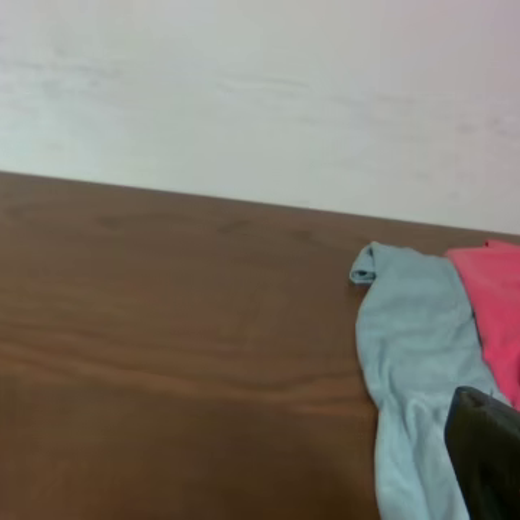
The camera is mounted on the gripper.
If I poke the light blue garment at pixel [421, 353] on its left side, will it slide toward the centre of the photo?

No

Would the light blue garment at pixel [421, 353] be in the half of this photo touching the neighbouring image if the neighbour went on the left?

No

